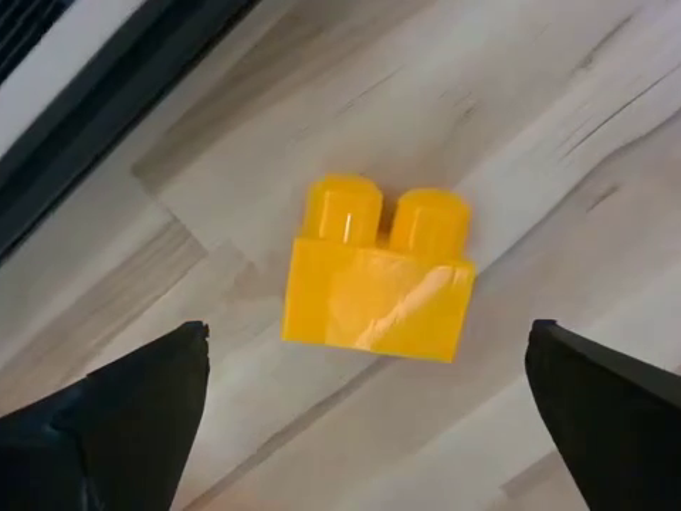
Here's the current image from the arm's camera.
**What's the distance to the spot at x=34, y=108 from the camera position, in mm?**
158 mm.

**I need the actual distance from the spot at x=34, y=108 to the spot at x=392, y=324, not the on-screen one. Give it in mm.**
147 mm.

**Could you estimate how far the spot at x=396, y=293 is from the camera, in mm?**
160 mm.

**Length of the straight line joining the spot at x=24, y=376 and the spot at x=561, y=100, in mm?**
251 mm.

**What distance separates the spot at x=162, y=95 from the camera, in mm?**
167 mm.

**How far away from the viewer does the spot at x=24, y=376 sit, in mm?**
197 mm.

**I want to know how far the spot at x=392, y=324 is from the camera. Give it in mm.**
163 mm.

